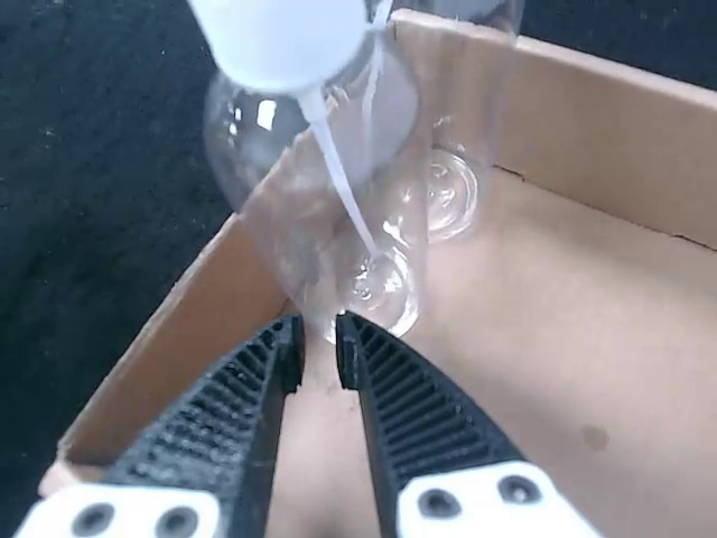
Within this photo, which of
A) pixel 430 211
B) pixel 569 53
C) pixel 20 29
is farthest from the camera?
pixel 20 29

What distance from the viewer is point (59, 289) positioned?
185 millimetres

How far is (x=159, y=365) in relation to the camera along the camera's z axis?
0.124 meters

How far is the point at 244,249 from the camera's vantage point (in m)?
0.140

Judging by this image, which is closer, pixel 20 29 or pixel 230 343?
pixel 230 343

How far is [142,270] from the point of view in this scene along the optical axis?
0.603ft

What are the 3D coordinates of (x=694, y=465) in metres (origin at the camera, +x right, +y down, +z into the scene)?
(0.090, 0.053, 0.133)

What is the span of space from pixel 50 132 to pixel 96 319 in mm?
96

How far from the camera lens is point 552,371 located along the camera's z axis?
0.488ft

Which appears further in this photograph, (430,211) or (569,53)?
(430,211)

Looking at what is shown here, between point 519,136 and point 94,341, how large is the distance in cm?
15.6

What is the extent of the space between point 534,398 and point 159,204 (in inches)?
5.86

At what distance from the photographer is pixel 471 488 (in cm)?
7.6

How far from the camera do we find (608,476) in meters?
0.135

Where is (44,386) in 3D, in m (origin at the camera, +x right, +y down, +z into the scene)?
(-0.102, 0.041, 0.169)

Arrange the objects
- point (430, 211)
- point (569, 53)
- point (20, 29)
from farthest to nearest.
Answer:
point (20, 29) → point (430, 211) → point (569, 53)

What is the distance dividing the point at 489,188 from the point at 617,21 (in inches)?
3.93

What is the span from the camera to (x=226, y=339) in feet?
0.484

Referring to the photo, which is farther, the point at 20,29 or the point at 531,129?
the point at 20,29

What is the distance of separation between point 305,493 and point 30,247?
0.140 meters

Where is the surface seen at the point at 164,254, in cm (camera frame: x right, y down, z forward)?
(-6.9, -0.3, 18.5)

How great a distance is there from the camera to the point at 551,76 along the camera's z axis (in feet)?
0.447

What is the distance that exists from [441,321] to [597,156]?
0.219 feet
